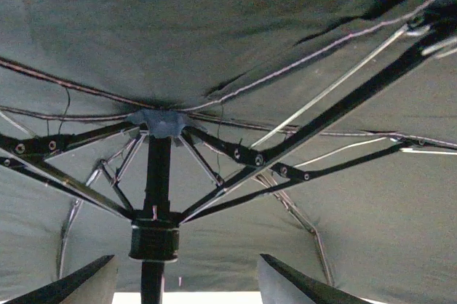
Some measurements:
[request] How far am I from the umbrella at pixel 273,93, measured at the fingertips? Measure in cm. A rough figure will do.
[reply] Distance is 11 centimetres.
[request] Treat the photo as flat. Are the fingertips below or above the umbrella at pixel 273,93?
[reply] The fingertips appear below the umbrella at pixel 273,93 in the photo.
